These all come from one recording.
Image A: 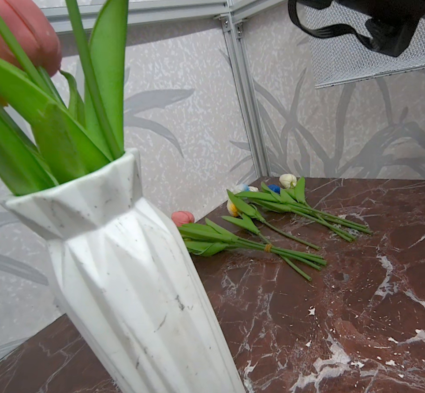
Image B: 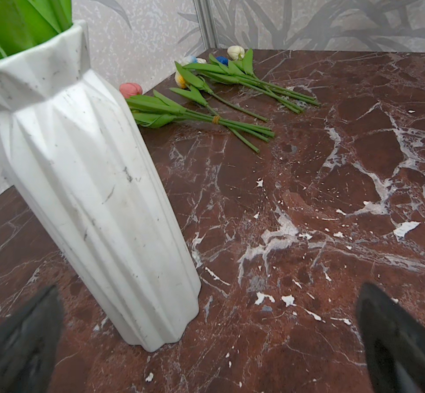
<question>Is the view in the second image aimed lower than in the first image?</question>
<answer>Yes</answer>
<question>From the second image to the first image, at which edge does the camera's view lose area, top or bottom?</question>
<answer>Bottom</answer>
